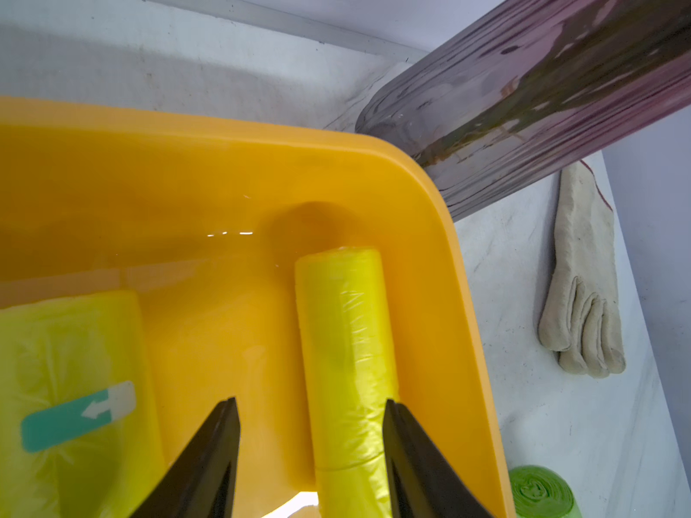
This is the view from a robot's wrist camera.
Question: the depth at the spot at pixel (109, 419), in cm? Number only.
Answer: 8.8

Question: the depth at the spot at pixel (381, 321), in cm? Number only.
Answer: 14.7

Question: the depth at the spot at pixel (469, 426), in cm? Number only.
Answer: 15.2

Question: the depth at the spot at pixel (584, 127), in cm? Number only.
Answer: 13.8

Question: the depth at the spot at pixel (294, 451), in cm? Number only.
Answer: 16.0

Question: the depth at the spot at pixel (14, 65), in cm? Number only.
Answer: 11.9

